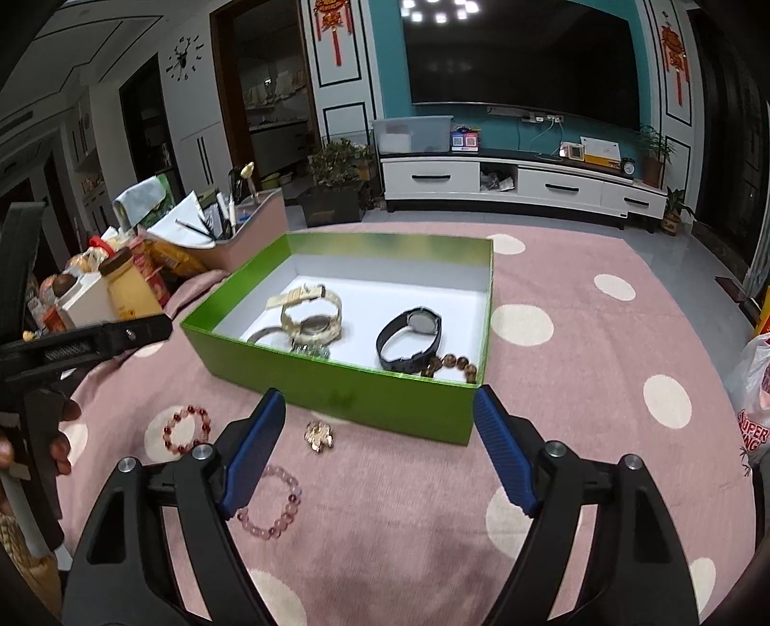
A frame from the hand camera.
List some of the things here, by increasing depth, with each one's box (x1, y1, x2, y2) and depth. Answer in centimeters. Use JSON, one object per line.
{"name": "red bead bracelet", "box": [237, 466, 302, 540], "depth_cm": 16.8}
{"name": "gold brooch", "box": [305, 421, 333, 453], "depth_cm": 20.9}
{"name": "red bead bracelet", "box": [163, 405, 211, 455], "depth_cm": 24.3}
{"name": "brown bead bracelet", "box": [421, 353, 477, 384], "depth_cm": 25.8}
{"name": "black wristwatch", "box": [376, 308, 442, 374], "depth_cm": 28.8}
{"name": "beige wristwatch", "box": [266, 285, 342, 345], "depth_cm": 30.0}
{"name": "green box", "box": [182, 232, 494, 444], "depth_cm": 37.7}
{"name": "pink desk organizer", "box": [185, 189, 289, 273], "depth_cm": 51.2}
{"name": "white TV cabinet", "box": [381, 150, 666, 228], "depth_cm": 147.0}
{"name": "clear plastic bin", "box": [373, 116, 453, 154], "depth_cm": 153.5}

